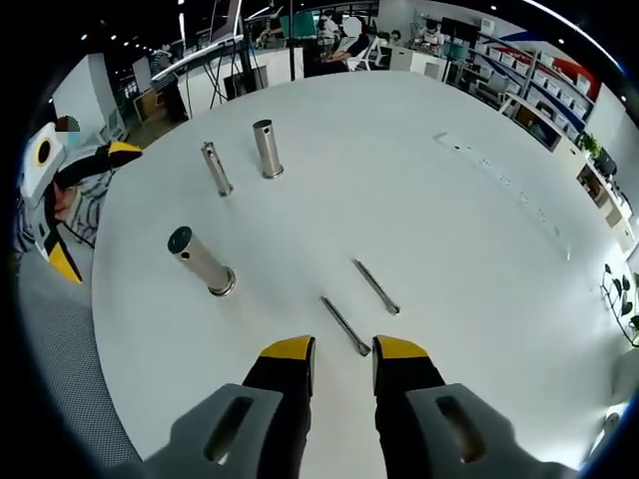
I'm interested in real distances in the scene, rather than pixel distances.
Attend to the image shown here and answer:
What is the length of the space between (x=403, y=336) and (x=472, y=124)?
0.489 metres

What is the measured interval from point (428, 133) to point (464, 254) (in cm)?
23.1

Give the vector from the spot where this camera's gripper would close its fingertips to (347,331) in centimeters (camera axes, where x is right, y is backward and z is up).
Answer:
(0.6, -1.0, 0.2)

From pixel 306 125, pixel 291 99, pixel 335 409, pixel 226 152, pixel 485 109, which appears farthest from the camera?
pixel 485 109

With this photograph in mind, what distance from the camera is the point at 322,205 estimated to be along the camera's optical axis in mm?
196

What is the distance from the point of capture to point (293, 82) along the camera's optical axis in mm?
453

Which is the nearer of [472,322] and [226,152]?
[472,322]

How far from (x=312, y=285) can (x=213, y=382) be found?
0.109 metres

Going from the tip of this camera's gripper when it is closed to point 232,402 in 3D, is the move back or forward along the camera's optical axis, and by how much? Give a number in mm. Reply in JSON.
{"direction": "back", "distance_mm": 76}

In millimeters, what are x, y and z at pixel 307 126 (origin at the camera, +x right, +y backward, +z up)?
(-39, -285, 180)

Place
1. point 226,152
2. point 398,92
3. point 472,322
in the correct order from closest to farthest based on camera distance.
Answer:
point 472,322 < point 226,152 < point 398,92

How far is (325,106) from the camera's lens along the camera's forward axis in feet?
1.093

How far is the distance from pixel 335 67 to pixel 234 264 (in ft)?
7.657

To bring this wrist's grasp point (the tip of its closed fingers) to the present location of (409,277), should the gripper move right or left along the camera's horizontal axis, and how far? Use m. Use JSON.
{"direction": "right", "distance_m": 0.056}

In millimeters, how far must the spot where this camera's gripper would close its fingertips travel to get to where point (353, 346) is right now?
13

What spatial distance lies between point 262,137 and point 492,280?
25.5 centimetres

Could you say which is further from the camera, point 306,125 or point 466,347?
point 306,125

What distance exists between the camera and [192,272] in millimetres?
156

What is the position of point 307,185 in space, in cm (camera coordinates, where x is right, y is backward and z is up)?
(-2.6, -21.0, 6.1)

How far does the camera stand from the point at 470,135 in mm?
308

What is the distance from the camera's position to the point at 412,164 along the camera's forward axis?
0.235m

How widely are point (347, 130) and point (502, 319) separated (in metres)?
0.303

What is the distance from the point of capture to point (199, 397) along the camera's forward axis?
10.1 centimetres

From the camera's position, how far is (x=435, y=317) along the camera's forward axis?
138 mm

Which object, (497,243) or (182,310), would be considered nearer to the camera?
(182,310)

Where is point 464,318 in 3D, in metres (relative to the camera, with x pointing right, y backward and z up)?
(0.105, -0.136, -0.059)

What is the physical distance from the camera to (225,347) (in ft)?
0.412
